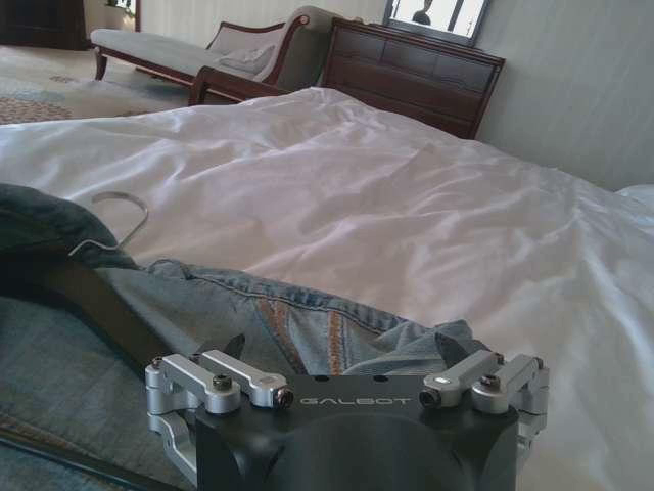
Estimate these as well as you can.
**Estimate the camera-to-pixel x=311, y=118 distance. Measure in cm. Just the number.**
102.8

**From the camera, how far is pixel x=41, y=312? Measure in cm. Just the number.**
27.9

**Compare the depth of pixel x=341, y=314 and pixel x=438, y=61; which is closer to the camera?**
pixel x=341, y=314

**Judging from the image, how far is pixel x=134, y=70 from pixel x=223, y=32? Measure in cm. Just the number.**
113.3

